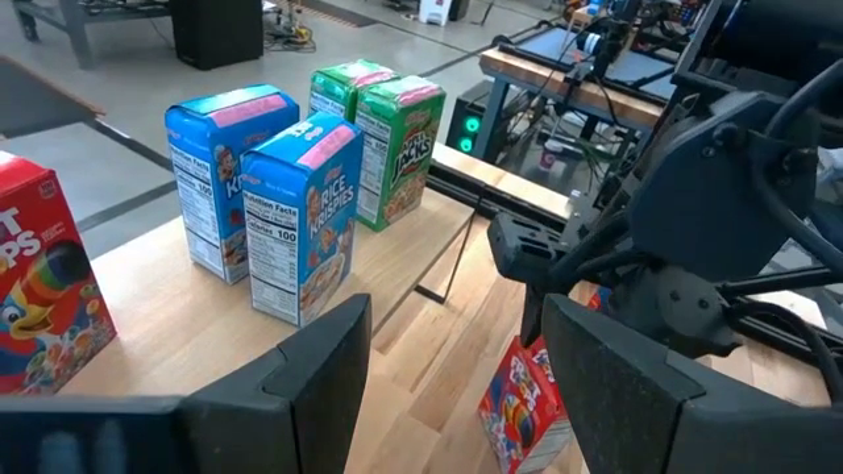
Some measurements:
Question: If you covered the right half of this photo with your hand, would most of the red box located at (57, 328) still be visible?
Answer: yes

Question: Suppose a half-photo thumbnail must include the red box located at (57, 328). Which half, right or left, should it show?
Answer: left

